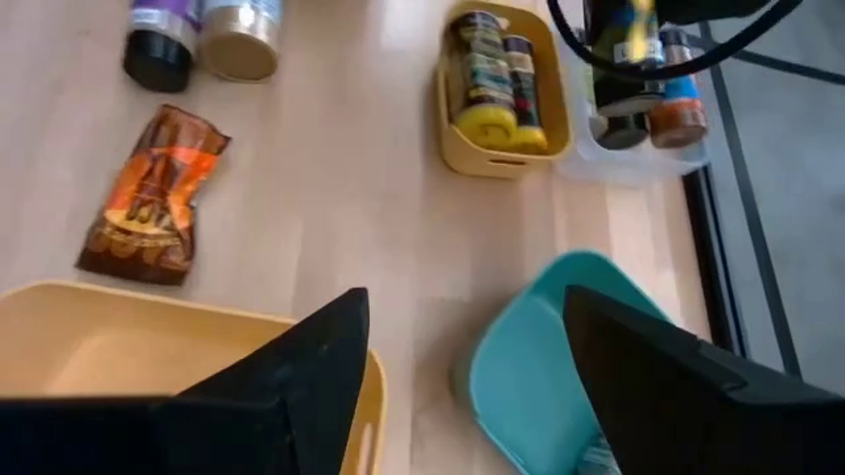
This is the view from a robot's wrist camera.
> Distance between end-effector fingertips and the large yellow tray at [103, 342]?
278 millimeters.
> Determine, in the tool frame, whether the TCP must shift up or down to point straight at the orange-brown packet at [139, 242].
Down.
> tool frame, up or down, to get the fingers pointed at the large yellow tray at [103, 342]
Down.
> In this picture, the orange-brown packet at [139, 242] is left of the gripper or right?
Left.
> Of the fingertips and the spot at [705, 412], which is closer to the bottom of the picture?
The spot at [705, 412].
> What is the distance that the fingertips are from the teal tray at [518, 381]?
259 millimeters.
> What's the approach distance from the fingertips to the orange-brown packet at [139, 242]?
171 millimeters.
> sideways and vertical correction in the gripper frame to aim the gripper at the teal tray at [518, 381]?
65 millimeters right, 171 millimeters down.
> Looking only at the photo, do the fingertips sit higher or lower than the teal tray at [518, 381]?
Higher.
